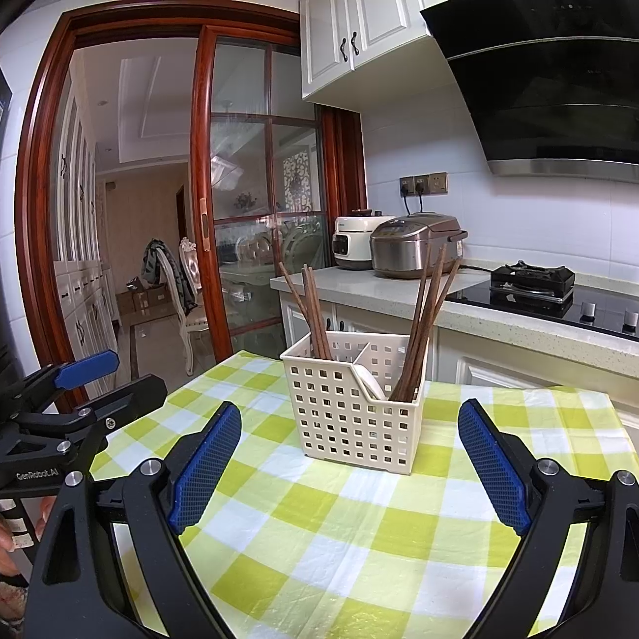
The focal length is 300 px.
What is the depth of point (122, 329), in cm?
366.1
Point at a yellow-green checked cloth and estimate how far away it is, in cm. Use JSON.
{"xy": [300, 546], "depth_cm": 23.5}
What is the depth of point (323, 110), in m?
1.300
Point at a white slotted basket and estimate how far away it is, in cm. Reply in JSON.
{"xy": [341, 424], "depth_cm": 32.4}
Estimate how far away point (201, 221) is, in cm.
107.0
